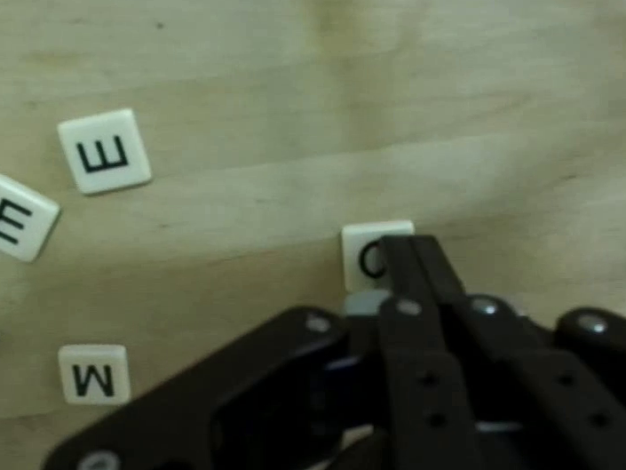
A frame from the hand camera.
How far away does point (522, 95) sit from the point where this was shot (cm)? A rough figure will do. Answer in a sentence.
Seen from the camera, point (522, 95) lies at a depth of 16 centimetres.
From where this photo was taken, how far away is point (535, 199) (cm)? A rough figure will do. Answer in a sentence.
Looking through the camera, point (535, 199) is about 17 centimetres away.
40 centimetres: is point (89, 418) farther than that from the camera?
no
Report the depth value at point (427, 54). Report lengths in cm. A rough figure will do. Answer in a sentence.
From the viewpoint of this photo, point (427, 54) is 15 centimetres away.
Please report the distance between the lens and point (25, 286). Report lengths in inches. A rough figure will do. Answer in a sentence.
From the viewpoint of this photo, point (25, 286) is 7 inches away.
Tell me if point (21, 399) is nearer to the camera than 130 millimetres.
no
